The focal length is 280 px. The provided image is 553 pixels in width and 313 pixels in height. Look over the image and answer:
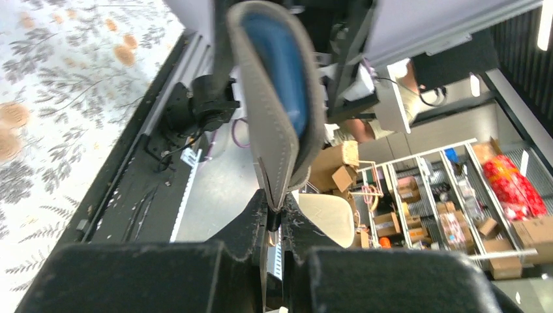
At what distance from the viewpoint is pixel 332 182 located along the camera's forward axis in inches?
132.05

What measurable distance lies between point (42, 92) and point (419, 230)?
13.488 feet

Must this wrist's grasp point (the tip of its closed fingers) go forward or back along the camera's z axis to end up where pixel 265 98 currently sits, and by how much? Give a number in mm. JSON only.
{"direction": "back", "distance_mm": 52}

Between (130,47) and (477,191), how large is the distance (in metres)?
4.36

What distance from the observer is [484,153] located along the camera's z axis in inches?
151.85

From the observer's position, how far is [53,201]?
34.2 centimetres

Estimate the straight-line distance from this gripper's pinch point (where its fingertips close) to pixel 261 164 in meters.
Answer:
0.04

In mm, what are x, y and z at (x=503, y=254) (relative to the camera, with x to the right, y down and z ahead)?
(2524, 1063, 3097)

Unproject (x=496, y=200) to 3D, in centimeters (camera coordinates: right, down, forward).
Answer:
(271.1, 50.9, 343.6)

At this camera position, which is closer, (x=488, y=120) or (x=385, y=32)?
(x=385, y=32)

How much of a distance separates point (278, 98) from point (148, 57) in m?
0.56

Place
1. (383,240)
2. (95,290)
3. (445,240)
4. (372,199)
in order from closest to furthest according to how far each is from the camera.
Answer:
(95,290) < (445,240) < (383,240) < (372,199)

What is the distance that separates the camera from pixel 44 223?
327 mm

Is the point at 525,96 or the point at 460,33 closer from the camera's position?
the point at 460,33

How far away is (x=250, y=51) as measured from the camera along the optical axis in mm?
103

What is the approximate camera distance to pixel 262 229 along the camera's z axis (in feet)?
0.30

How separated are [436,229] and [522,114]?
2029 mm

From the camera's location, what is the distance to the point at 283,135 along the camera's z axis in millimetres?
94

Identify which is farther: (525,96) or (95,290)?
(525,96)

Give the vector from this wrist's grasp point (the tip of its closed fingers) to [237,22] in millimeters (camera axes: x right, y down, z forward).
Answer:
(-14, -72, -41)

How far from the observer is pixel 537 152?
143.76 inches

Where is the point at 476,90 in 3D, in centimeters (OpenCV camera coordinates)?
(292.4, -101.9, 408.5)

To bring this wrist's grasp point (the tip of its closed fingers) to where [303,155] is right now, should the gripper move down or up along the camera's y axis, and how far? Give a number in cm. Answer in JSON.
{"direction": "up", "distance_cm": 2.0}

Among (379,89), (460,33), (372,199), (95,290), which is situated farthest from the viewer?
(372,199)

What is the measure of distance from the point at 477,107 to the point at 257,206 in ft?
16.68

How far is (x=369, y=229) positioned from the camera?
3936mm

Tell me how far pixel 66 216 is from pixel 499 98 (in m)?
5.18
